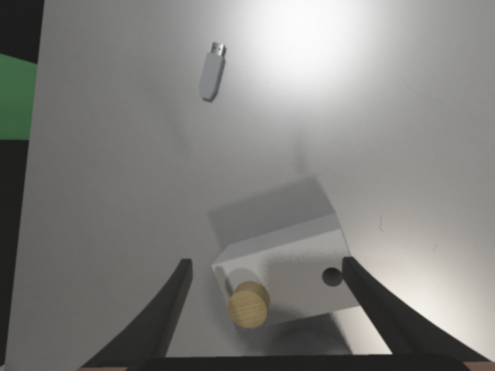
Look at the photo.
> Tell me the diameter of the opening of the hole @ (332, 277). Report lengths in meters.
~0.011 m
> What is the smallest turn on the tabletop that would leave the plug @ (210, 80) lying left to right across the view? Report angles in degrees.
~74 degrees
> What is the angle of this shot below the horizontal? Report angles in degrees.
~75 degrees
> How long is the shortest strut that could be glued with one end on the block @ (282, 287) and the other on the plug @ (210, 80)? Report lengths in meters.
~0.095 m
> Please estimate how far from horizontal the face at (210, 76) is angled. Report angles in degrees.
~0 degrees
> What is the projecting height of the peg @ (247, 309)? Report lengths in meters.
~0.011 m
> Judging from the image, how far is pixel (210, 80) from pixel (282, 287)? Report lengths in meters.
~0.131 m
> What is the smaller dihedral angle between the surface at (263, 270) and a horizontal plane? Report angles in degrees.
~0 degrees
